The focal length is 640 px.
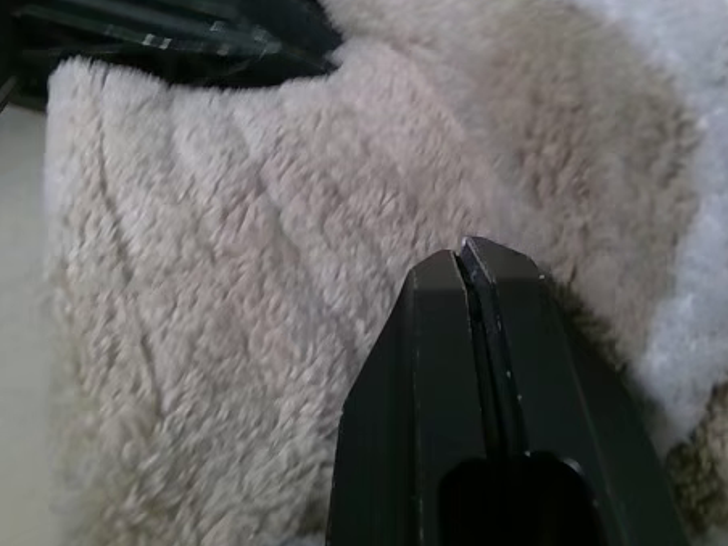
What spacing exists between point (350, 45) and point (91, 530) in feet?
0.32

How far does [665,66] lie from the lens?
0.223 ft

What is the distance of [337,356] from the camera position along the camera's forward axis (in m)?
0.08

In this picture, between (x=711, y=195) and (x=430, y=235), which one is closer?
(x=711, y=195)

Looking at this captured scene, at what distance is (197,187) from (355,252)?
28mm

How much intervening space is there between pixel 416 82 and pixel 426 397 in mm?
71

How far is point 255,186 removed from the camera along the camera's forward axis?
0.10m

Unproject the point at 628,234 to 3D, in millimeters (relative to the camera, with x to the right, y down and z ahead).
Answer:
(31, -4, 72)

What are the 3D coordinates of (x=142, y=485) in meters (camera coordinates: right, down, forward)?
(-0.024, 0.023, 0.072)

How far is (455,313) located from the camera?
70mm

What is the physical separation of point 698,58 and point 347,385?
0.06 metres

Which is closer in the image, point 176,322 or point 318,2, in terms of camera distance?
point 176,322

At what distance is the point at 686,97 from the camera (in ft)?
0.22

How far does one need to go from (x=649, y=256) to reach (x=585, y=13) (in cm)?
3.3

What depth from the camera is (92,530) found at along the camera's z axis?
2.84 inches

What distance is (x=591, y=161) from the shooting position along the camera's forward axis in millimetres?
77

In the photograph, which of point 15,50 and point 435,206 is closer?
point 435,206

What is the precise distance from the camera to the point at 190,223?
96mm

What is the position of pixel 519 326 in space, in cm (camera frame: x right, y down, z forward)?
(1.6, 0.6, 6.7)

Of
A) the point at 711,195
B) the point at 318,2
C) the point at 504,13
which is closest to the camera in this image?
the point at 711,195

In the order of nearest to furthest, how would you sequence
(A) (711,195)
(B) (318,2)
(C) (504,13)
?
(A) (711,195) → (C) (504,13) → (B) (318,2)

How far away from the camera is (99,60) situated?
135mm
